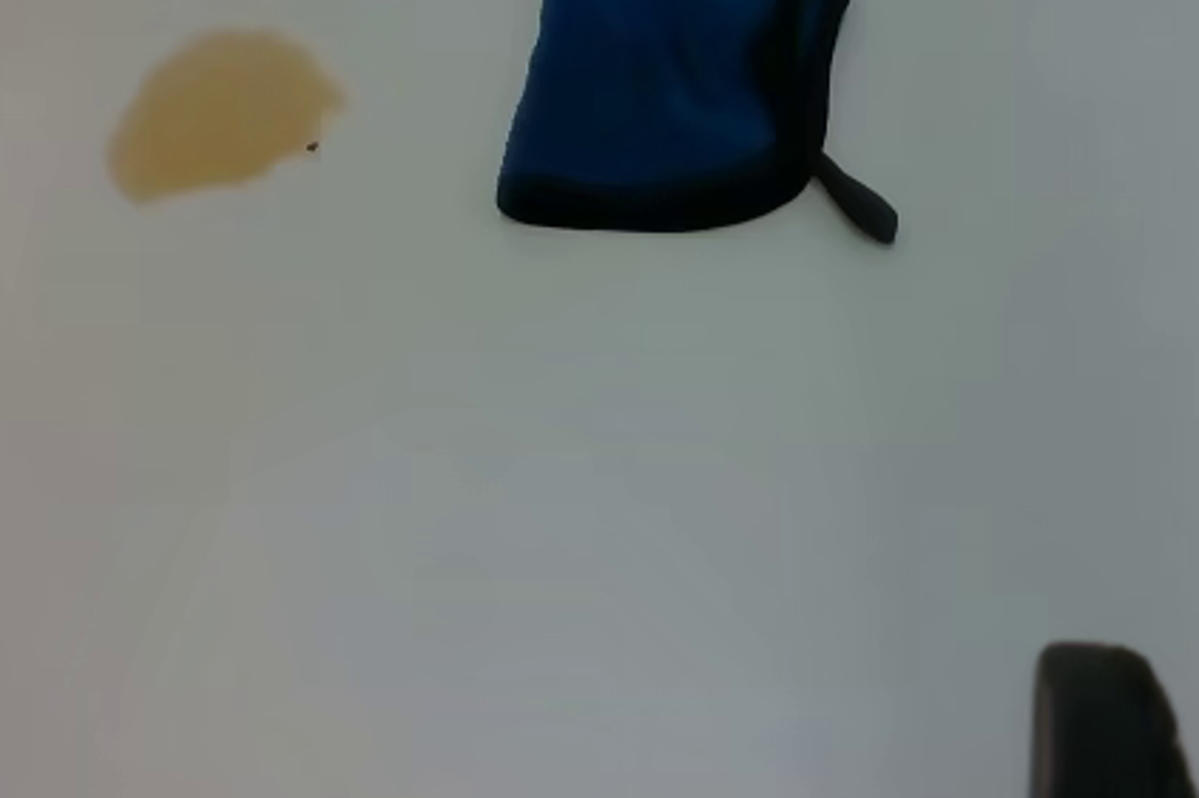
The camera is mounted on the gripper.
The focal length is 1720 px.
To swap the places of the rag and the stain, which way in the image must the stain move, left or right?

right

To swap the rag and the stain, which way should someone at the camera slide the stain, left or right?

right

